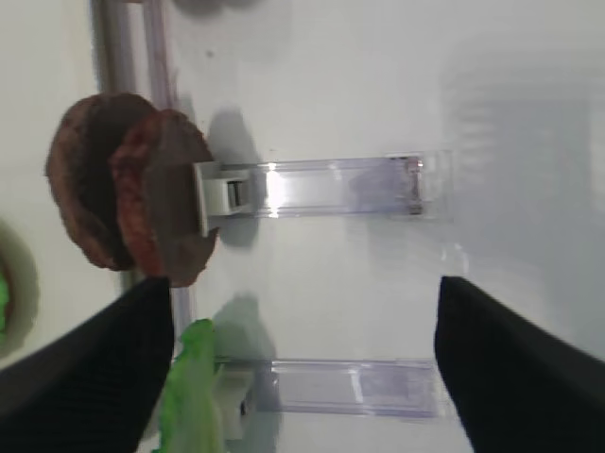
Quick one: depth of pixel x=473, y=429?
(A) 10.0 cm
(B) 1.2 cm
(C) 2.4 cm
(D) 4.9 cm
A
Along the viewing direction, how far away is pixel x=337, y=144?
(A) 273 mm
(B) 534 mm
A
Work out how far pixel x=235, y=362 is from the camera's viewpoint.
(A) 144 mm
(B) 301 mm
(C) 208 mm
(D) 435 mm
B
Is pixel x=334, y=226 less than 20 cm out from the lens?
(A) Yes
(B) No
B
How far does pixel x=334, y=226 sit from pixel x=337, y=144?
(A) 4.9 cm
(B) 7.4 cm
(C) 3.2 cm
A
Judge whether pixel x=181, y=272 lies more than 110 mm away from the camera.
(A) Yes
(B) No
A
